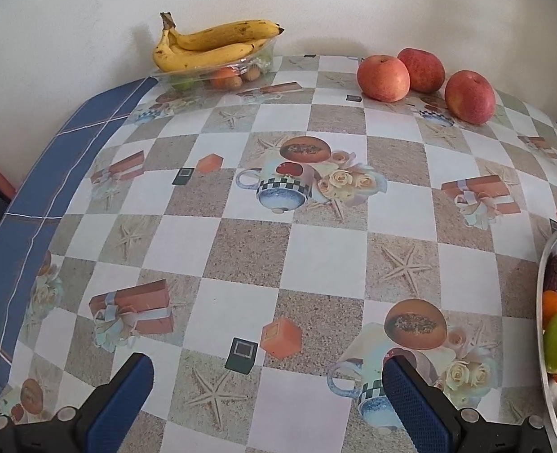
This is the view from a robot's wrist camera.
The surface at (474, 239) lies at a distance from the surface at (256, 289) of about 20.3 cm.
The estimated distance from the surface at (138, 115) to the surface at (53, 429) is 46.5 cm.
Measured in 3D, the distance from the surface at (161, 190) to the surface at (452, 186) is 30.4 cm.
